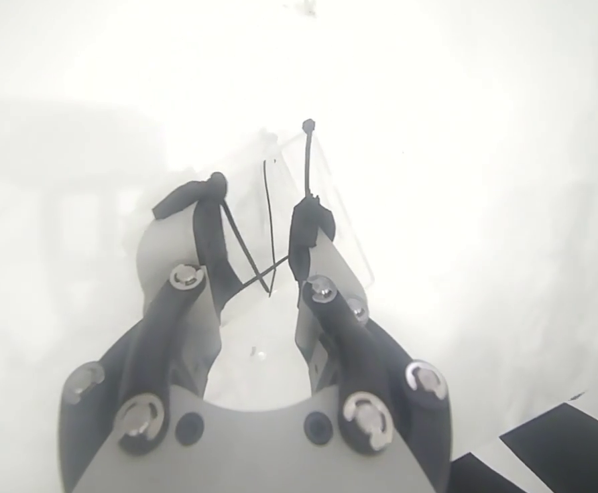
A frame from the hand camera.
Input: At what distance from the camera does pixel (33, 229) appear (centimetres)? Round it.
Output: Approximately 12 cm.
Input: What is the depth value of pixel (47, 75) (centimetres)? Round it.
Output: Pixel (47, 75) sits about 11 cm away.
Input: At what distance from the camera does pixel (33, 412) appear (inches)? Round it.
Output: Estimated at 6 in.
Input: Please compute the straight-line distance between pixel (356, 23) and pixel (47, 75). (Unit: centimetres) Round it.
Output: 16 cm or so.
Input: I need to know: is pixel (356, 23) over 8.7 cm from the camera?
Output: yes
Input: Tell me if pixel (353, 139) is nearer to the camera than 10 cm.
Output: no
